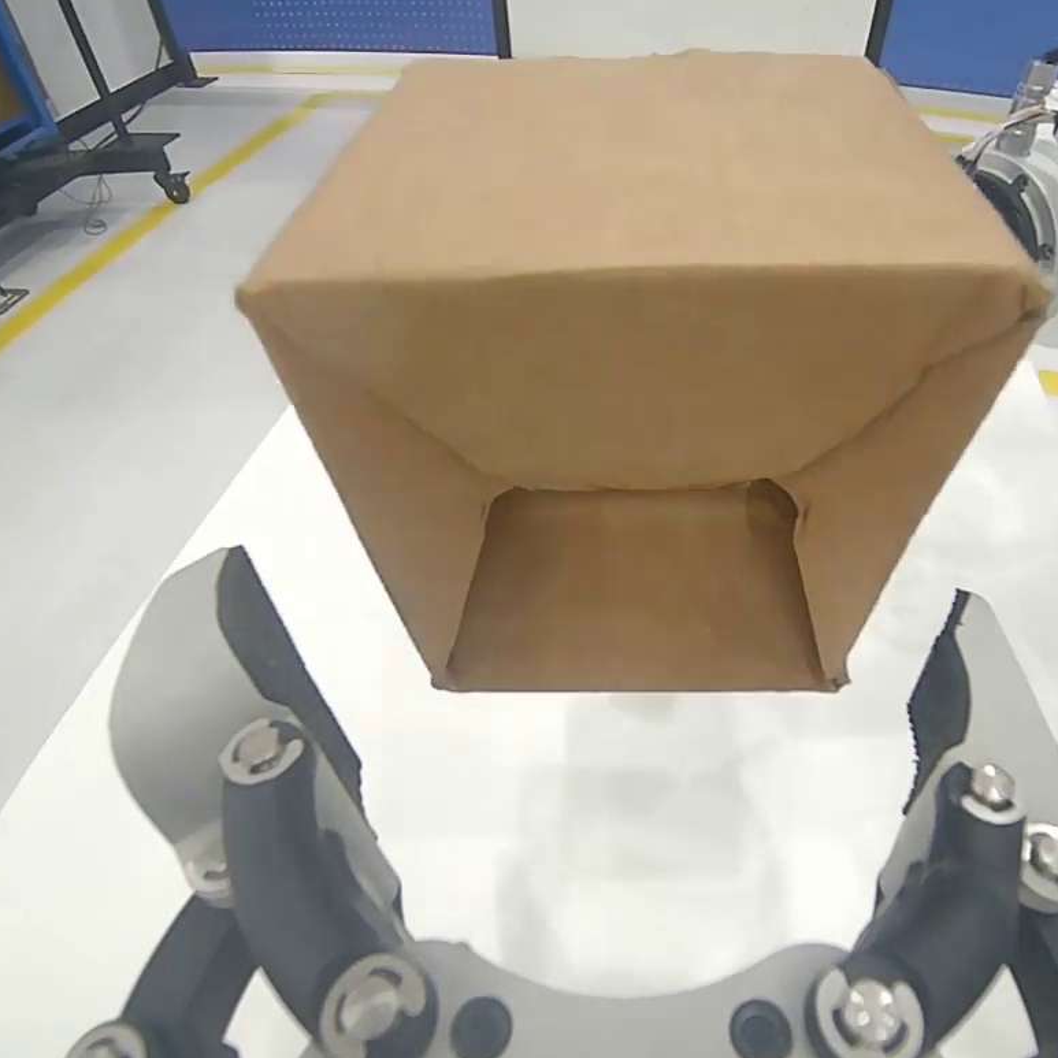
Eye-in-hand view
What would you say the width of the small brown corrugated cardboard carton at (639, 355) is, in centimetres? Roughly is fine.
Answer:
roughly 7 cm
